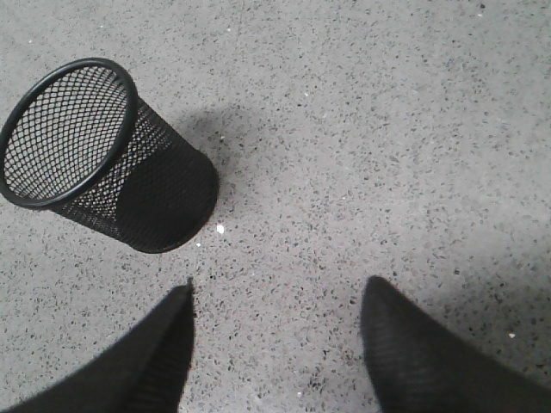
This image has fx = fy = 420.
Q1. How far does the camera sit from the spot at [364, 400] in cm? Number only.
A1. 21.0

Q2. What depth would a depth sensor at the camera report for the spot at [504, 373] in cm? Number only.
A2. 6.9

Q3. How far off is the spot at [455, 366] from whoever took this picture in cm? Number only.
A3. 7.1

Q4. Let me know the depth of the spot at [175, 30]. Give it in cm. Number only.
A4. 37.7

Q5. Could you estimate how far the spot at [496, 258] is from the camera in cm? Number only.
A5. 21.5

